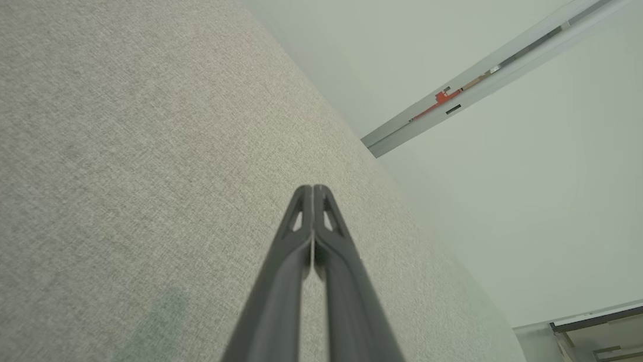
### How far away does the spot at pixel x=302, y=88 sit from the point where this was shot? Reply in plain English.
The estimated depth of the spot at pixel x=302, y=88 from the camera is 14 in.

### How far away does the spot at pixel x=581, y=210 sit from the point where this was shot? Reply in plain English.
The estimated depth of the spot at pixel x=581, y=210 from the camera is 31 in.

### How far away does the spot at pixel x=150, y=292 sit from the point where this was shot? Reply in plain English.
The estimated depth of the spot at pixel x=150, y=292 from the camera is 5 in.

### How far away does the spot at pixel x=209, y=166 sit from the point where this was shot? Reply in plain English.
The estimated depth of the spot at pixel x=209, y=166 from the camera is 8 in.

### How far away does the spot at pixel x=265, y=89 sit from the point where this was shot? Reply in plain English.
The estimated depth of the spot at pixel x=265, y=89 from the camera is 12 in.

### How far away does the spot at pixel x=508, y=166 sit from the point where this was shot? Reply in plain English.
The estimated depth of the spot at pixel x=508, y=166 from the camera is 29 in.

